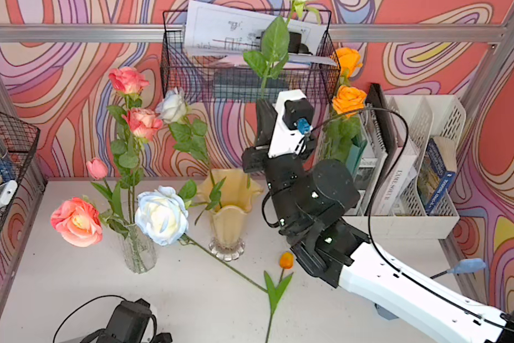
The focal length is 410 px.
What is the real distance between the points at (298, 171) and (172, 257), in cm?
56.3
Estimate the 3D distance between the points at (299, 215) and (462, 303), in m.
0.215
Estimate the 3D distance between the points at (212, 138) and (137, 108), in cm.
36.5
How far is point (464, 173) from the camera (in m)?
1.098
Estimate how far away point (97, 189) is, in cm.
85.4
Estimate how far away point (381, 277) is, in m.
0.507
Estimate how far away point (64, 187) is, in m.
1.254
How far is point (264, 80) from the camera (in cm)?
60.4
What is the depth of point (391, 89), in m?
1.046
